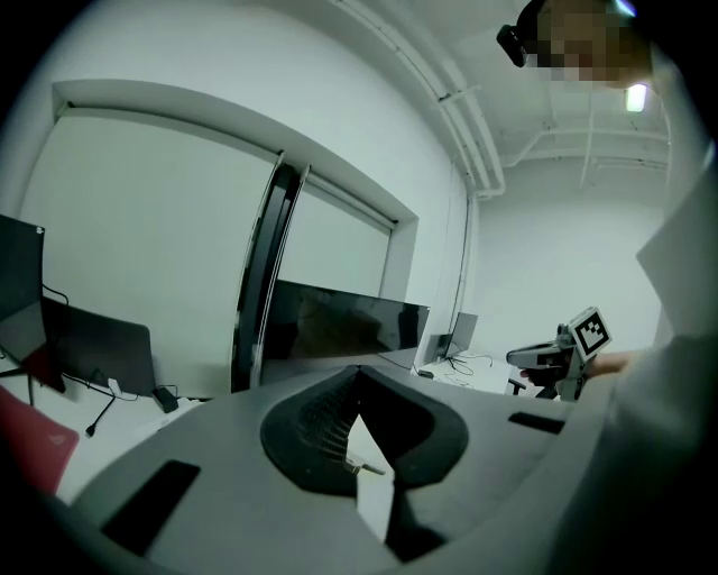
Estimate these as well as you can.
Operator: please estimate depth for the spot at pixel (357, 276)
Report lengths in centimetres. Round it. Write numbers in words.
Robot: One hundred three centimetres.
Operator: So how far away from us is the spot at pixel (423, 180) in this picture in centimetres? Round it. Write numbers in words.
Robot: One hundred eight centimetres.
Operator: Which of these is closer to the viewer: the spot at pixel (263, 192) or the spot at pixel (255, 326)?
Robot: The spot at pixel (263, 192).
Operator: How far does the spot at pixel (423, 180) sit from the spot at pixel (263, 192) in centimetres? Round it. Write numbers in words.
Robot: One hundred six centimetres.
Operator: What's the spatial distance between the spot at pixel (438, 340) and the spot at pixel (377, 190) in centimetres? Round it. Write numbers in words.
Robot: One hundred twenty-seven centimetres.
Operator: how much further back is the spot at pixel (490, 191) compared to the spot at pixel (377, 190)
Report lengths in centimetres. Round it. Write numbers in words.
Robot: Seventy-seven centimetres.
Operator: I'd like the distance from the camera to the spot at pixel (438, 340). Report lengths in centimetres. Round it. Write numbers in words.
Robot: One hundred thirty-six centimetres.
Operator: What's the straight distance from the spot at pixel (255, 326) over to the spot at pixel (490, 191) in centimetres? Round it. Write numbers in words.
Robot: Two hundred sixty-five centimetres.
